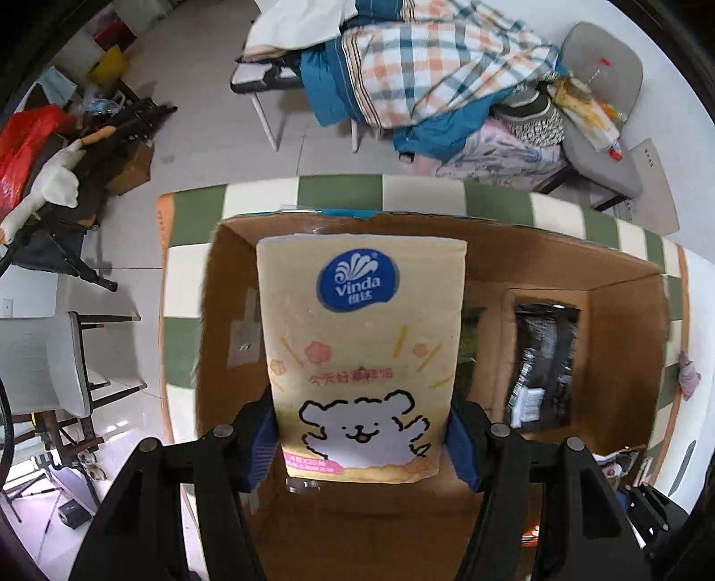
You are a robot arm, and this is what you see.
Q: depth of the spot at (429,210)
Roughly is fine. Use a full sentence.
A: From the viewpoint of this photo, the spot at (429,210) is 24 cm away.
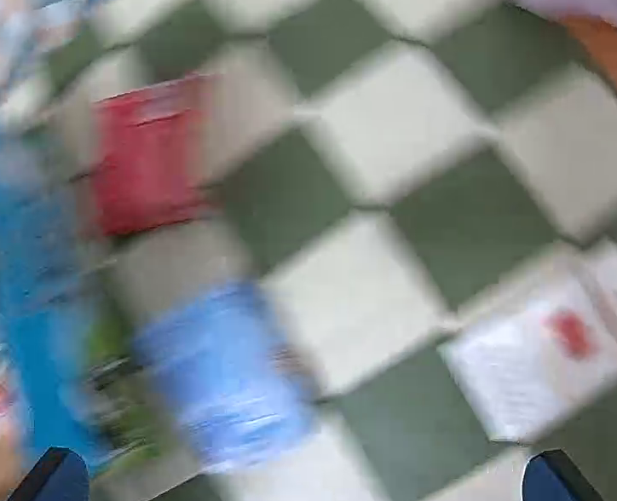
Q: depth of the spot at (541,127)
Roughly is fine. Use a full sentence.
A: From the viewpoint of this photo, the spot at (541,127) is 27 cm away.
